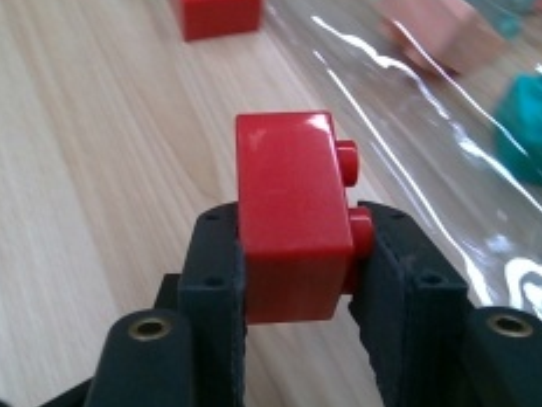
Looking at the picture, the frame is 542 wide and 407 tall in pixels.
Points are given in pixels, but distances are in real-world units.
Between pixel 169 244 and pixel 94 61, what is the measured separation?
8.3 centimetres

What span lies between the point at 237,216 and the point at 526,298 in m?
0.101

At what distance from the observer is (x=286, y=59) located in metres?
0.197

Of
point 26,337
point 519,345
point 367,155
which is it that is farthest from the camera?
point 367,155

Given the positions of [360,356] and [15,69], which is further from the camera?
[15,69]

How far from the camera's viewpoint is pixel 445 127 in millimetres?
185

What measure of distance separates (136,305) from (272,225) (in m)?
0.068

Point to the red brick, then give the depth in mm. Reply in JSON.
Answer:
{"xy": [293, 214], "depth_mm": 88}

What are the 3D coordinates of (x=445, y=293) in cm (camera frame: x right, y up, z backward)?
(2.4, -1.3, -7.2)

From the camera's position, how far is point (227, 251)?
82mm

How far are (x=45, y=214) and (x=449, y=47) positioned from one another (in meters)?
0.141

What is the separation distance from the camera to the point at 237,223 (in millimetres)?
93

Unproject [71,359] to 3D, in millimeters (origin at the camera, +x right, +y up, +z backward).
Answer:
(-52, -40, -129)

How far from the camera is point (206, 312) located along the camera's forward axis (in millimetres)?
71

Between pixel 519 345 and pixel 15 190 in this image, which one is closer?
pixel 519 345

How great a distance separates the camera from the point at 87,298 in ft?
0.453

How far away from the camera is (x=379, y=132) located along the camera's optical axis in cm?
18.1

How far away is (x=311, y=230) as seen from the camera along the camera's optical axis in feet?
0.282
